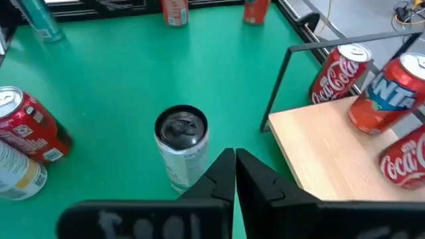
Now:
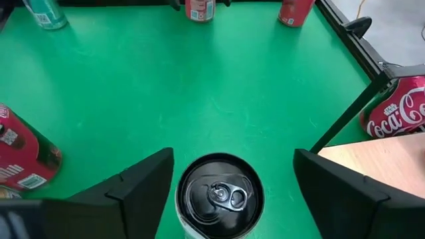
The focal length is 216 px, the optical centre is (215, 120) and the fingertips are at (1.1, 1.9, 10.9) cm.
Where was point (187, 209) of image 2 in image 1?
[163, 137]
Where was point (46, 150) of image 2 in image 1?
[62, 130]
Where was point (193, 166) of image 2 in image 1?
[166, 115]
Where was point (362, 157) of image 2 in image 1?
[302, 119]
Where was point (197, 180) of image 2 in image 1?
[168, 121]
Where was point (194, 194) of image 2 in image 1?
[166, 128]
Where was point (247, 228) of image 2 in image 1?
[198, 142]
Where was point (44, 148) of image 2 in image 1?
[60, 129]
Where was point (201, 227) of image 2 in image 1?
[171, 144]
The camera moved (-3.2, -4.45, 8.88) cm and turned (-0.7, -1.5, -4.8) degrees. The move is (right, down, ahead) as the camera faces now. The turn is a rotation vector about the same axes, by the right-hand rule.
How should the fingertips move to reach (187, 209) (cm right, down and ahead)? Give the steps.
In image 1: (163, 137)
Lens distortion: small
Without the rotation = (163, 137) rotated by (0.7, 1.5, 4.8) degrees = (168, 130)
Shift in y = 130 - 209 = -79 px
Pixels from centre = 130 - 120 = 10 px
Depth = (focal length * move down - pixels from centre * move ahead) / shift = (216 * (-4.45) - 10 * 8.88) / (-79) = (-961.2 - 88.8) / (-79) = -1050 / (-79) = 13.3 cm
Right of the camera = (x - centre x) * depth / focal length = (187 - 215) * 13.3 / 216 = -1.7 cm
Down from the camera = (y - centre y) * depth / focal length = (209 - 120) * 13.3 / 216 = 5.5 cm
Offset = (right, down, depth) - fingertips = (-1.7, 5.5, 13.3) - (1.1, 1.9, 10.9) = (-2.8, 3.6, 2.4) cm
Between the fingers? no
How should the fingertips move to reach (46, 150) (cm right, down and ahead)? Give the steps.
In image 1: (62, 130)
Lens distortion: small
Without the rotation = (62, 130) rotated by (0.7, 1.5, 4.8) degrees = (70, 115)
Shift in y = 115 - 150 = -35 px
Pixels from centre = 115 - 120 = -5 px
Depth = (focal length * move down - pixels from centre * move ahead) / shift = (216 * (-4.45) - (-5) * 8.88) / (-35) = (-961.2 - (-44.4)) / (-35) = -916.8 / (-35) = 26.2 cm
Right of the camera ~ -20.8 cm
Down from the camera ~ 3.6 cm
Offset = (right, down, depth) - fingertips = (-20.8, 3.6, 26.2) - (1.1, 1.9, 10.9) = (-21.9, 1.7, 15.3) cm
Between the fingers? no
